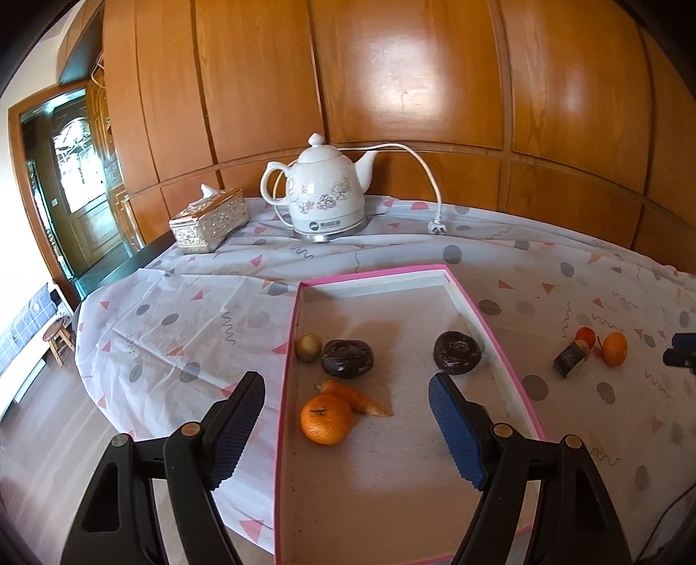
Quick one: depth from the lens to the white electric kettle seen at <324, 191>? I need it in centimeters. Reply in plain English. In camera coordinates, the white electric kettle seen at <324, 191> has a depth of 42.9cm.
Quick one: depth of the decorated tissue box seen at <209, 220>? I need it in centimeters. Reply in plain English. In camera coordinates, the decorated tissue box seen at <209, 220> has a depth of 50.5cm.
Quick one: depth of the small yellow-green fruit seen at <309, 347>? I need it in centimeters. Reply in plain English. In camera coordinates, the small yellow-green fruit seen at <309, 347> has a depth of 24.7cm.
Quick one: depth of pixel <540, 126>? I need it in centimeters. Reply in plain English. In camera coordinates, pixel <540, 126> has a depth of 32.4cm.
